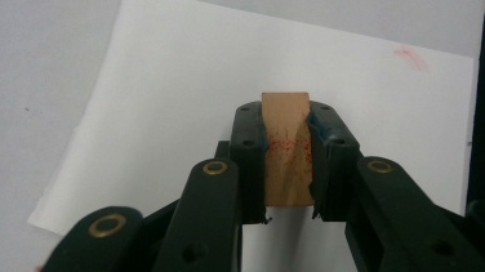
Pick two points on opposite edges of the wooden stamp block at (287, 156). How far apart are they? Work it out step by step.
True span ~ 3.9 cm
Edges: (285, 93), (289, 205)
Span in the image = sqrt((289 - 285)**2 + (205 - 93)**2) = 112 px
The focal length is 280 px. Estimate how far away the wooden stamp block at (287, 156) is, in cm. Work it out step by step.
Distance from the camera = focal length * true span / span in the image = 280 * 3.9 / 112 = 9.8 cm
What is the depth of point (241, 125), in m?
0.088
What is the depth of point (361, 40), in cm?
11.6
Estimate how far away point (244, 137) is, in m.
0.082
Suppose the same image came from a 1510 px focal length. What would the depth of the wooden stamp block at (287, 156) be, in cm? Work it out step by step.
Distance from the camera = focal length * true span / span in the image = 1510 * 3.9 / 112 = 52.6 cm
